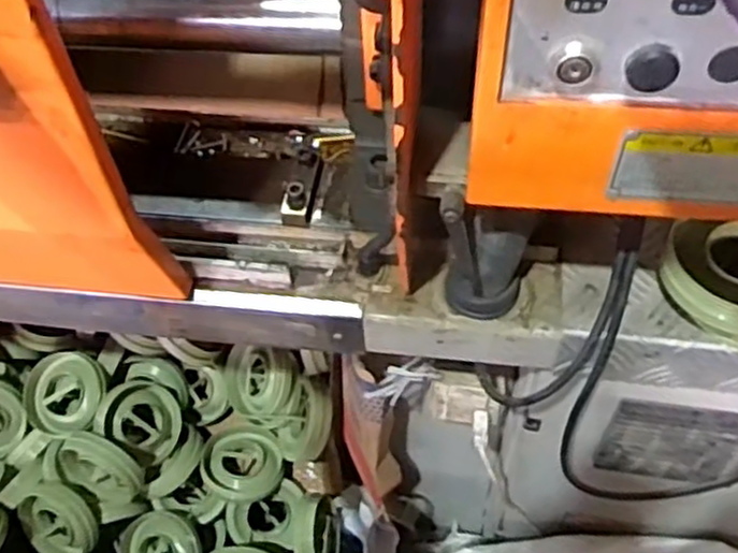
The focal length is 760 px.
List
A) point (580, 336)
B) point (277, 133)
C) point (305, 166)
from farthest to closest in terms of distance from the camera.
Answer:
point (277, 133), point (305, 166), point (580, 336)

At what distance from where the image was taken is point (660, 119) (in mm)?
483

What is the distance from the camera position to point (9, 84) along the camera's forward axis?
1.572ft

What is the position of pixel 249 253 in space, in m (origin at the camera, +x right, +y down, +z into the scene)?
(-0.118, -0.022, 0.747)

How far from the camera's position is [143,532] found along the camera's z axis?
1.15 meters

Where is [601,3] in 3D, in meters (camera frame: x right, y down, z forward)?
(0.129, -0.153, 0.432)

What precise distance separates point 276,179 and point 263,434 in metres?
0.55

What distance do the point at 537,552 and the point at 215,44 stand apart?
760 mm

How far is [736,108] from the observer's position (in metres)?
0.47

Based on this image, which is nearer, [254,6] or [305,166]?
[254,6]

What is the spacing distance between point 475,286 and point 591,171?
0.589 ft

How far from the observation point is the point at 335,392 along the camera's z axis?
3.746ft

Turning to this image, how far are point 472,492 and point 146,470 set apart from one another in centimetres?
54.5

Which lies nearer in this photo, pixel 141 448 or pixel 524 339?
pixel 524 339

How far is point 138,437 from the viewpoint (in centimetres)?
114.0

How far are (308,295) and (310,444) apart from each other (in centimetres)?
45.6

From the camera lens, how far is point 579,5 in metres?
0.43

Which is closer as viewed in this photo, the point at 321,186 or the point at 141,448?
the point at 321,186

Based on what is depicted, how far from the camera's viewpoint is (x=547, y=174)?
0.53 metres

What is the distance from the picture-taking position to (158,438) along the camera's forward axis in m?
1.16

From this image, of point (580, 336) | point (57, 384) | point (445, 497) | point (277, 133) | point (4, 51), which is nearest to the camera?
point (4, 51)

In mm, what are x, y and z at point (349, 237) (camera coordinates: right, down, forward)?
(-19, -38, 742)

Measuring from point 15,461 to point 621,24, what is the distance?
1074mm
